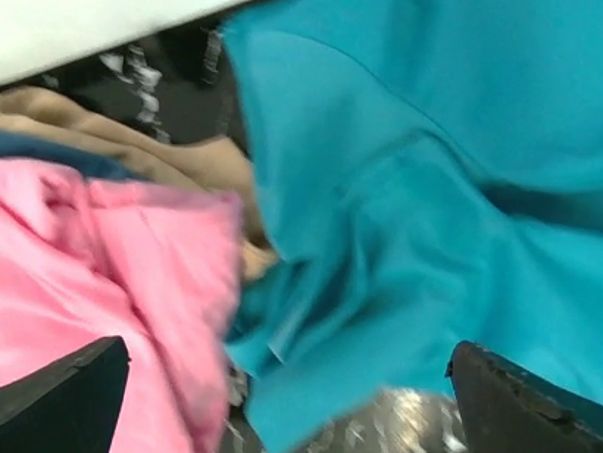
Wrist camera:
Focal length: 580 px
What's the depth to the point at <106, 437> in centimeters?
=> 13.2
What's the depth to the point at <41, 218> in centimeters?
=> 29.3
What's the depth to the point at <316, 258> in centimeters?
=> 30.5
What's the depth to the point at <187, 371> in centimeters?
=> 32.3
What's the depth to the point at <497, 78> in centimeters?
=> 26.4
